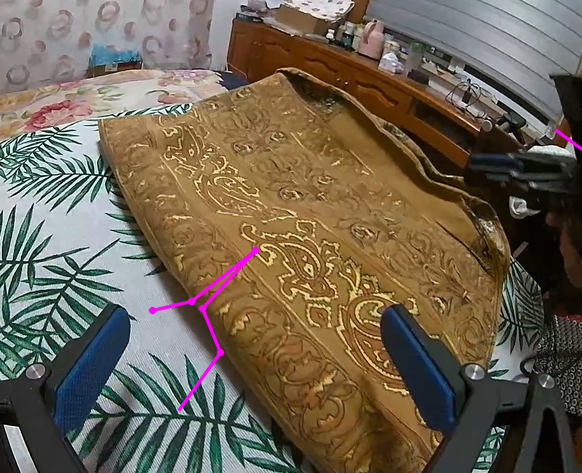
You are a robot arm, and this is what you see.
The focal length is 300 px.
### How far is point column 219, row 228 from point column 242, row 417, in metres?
0.103 meters.

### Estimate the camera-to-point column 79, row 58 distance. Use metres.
1.286 meters.

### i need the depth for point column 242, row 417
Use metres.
0.126 meters.

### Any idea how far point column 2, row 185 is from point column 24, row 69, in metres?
1.868 meters.

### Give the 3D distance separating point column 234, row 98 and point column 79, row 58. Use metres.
1.845 meters.

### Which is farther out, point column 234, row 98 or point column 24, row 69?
Point column 24, row 69.

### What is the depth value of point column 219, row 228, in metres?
0.169 meters.

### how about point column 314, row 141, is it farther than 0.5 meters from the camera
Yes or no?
No.

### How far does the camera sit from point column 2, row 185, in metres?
0.168 meters.

